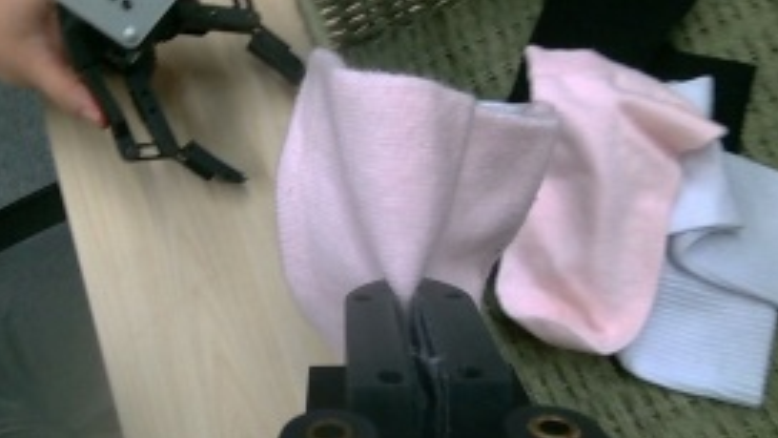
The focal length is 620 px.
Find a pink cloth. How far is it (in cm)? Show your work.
Position in the image: (582, 259)
Endpoints: (529, 328), (631, 73)
Apparent span = sqrt((631 - 529)^2 + (328 - 73)^2) = 275 px
Physical span ≈ 13.3 cm
Distance from the camera = focal length * physical span / apparent span = 620 * 13.3 / 275 = 30.0 cm
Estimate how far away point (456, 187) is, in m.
0.114
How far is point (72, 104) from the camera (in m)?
0.353
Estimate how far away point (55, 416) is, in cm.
49.0
